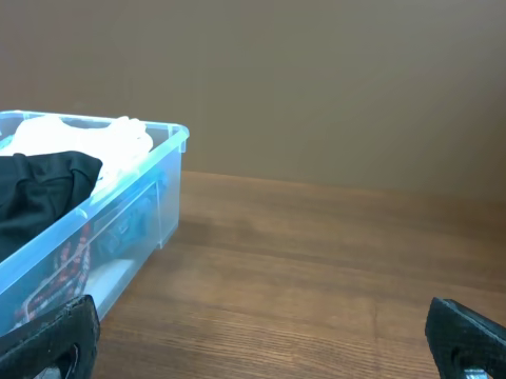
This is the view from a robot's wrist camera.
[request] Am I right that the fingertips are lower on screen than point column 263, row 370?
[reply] No.
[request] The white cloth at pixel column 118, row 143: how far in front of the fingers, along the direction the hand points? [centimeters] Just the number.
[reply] 31.4
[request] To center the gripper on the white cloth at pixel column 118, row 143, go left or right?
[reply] left
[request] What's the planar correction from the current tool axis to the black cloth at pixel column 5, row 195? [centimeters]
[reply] 20.1 to the left, 4.0 down
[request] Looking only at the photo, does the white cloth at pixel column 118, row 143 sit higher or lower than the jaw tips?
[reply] Higher.
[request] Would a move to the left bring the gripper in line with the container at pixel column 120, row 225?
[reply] Yes.
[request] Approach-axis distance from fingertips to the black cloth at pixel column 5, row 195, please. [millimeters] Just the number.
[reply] 157
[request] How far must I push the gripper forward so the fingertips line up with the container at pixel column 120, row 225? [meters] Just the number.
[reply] 0.207
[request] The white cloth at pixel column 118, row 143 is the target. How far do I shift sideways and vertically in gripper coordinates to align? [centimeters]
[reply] 18.2 to the left, 4.8 down
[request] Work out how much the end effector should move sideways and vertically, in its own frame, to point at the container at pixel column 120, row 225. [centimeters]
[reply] 14.4 to the left, 9.6 down
